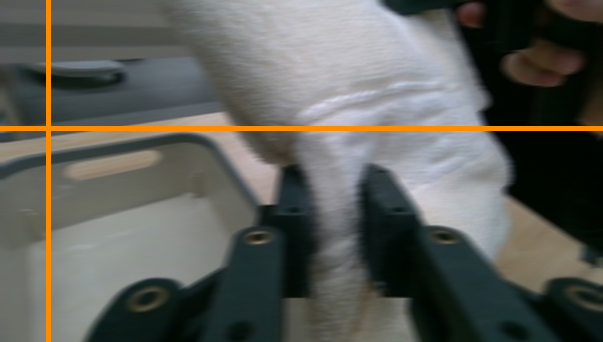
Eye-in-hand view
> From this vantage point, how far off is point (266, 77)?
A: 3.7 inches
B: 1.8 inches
A
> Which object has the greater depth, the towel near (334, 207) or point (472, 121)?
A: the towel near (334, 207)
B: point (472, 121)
B
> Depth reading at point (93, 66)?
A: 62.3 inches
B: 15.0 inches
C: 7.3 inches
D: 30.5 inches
A
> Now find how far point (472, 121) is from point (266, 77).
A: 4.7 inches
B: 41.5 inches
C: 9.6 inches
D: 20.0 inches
A
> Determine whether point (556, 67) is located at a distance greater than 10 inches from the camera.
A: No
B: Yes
A
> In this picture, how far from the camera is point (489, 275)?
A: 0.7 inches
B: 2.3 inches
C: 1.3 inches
B
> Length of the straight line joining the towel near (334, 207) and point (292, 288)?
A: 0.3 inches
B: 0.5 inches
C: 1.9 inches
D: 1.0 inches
D
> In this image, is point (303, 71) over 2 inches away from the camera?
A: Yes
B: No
A
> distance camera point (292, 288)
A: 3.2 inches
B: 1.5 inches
A
